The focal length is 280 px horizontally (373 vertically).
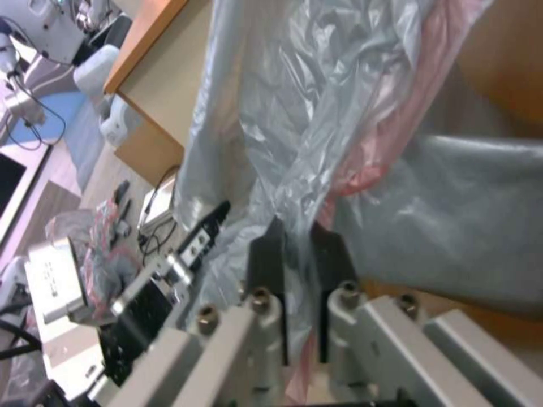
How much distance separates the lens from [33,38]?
1.436m

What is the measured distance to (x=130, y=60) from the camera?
40.1 centimetres

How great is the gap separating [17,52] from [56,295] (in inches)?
68.69

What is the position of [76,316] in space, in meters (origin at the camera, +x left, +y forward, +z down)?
(0.128, 0.177, 0.054)

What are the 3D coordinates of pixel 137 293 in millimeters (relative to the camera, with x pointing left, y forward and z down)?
(94, 191, 46)

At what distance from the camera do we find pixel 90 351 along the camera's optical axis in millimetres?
170

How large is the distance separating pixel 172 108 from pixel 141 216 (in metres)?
0.858

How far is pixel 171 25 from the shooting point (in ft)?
1.192

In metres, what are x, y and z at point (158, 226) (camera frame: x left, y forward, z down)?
(0.479, 1.147, 0.069)

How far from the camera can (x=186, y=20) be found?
14.10 inches

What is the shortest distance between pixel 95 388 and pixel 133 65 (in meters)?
0.355

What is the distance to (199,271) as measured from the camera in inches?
8.45

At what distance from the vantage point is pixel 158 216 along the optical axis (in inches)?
43.94

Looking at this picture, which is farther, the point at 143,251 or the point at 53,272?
the point at 143,251

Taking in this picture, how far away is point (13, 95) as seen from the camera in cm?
125.0

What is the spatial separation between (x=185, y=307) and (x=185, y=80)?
0.315m

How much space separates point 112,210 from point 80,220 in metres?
0.327

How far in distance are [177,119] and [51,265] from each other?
0.353 metres

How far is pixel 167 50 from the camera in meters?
0.395
